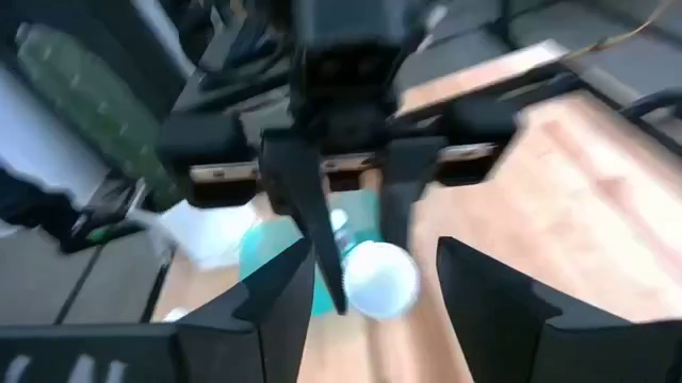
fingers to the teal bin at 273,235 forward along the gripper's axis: 0.319 m
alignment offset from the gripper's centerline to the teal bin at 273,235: 0.112 m left, 0.164 m down
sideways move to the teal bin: 0.112 m left
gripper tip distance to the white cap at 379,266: 0.016 m
